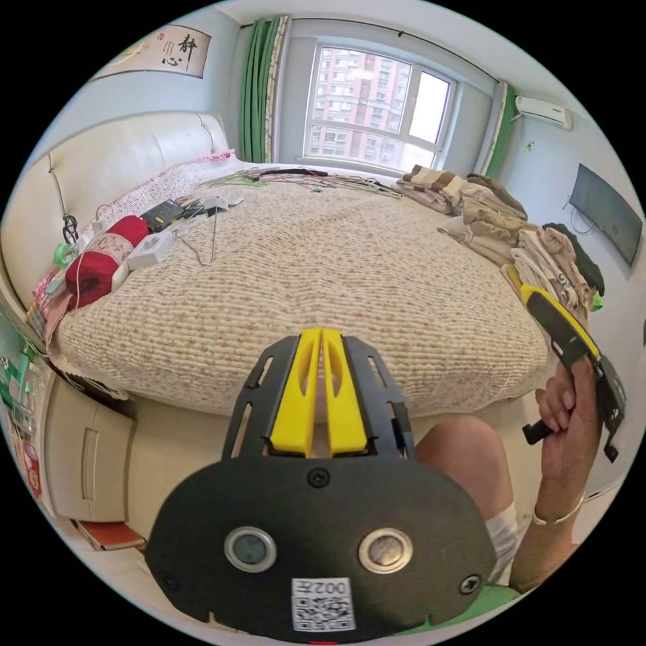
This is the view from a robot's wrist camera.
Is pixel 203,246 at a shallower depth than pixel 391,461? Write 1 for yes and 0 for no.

0

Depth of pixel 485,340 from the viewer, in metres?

0.278

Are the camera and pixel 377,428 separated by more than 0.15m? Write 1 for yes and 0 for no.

0

